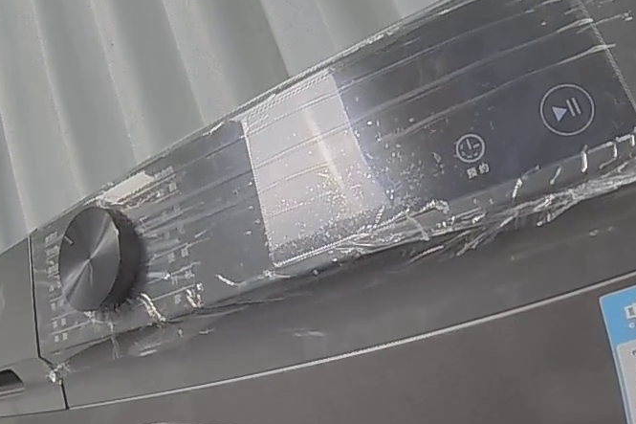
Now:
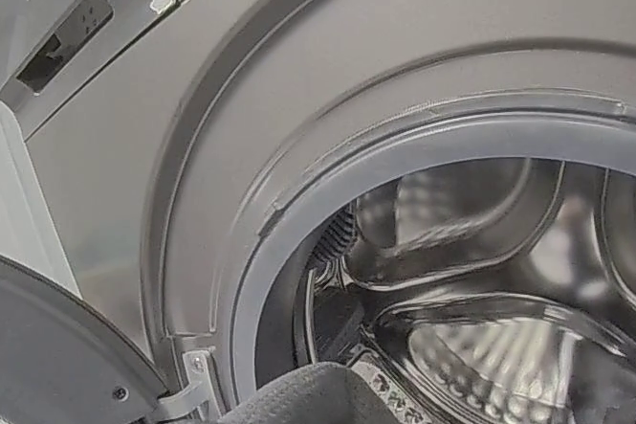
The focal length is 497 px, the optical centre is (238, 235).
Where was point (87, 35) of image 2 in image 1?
[4, 383]
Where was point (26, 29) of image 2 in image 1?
out of view
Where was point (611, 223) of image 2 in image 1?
out of view
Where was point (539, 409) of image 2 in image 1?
out of view
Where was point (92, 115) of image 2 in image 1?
out of view
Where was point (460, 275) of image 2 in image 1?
out of view
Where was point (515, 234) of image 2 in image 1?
out of view
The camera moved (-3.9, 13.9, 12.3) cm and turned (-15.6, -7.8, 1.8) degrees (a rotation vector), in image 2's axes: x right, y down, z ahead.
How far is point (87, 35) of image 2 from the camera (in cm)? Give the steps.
Same point in image 1: (4, 383)
Lens distortion: too large to triangulate
Depth ≈ 27.5 cm
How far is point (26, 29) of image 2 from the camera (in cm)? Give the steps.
Same point in image 1: out of view, so can't triangulate
Depth ≈ 30.8 cm
